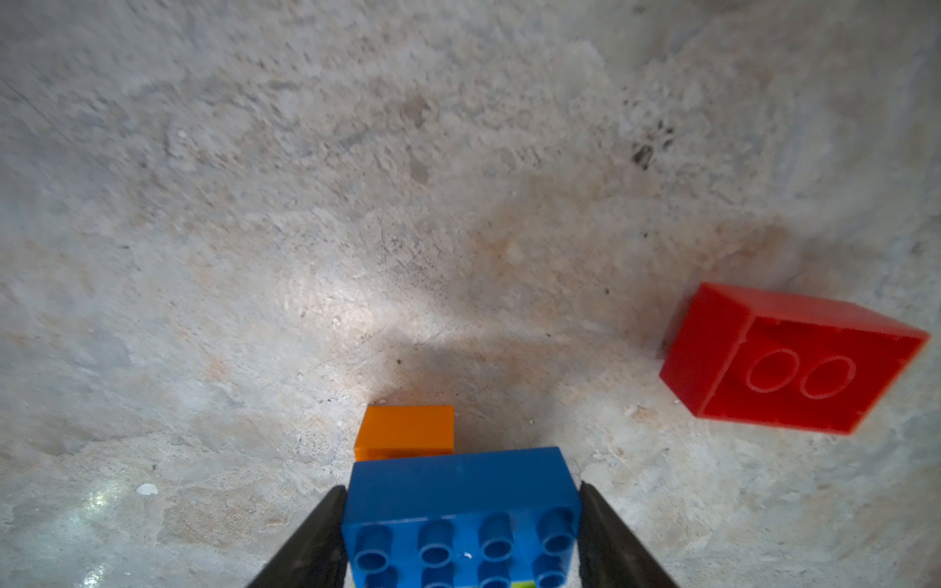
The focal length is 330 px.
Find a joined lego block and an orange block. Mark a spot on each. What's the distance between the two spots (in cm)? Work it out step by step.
Joined lego block: pixel (449, 521), depth ~ 8.0 cm
Orange block: pixel (400, 431), depth ~ 10.9 cm
Offset in the image plane ~ 2.0 cm
Depth offset = 10.9 - 8.0 = 2.9 cm
Total distance = sqrt(offset in the image plane**2 + depth offset**2) = sqrt(2.0**2 + 2.9**2) = 3.5 cm
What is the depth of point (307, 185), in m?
0.09
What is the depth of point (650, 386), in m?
0.12
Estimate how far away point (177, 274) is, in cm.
10.4
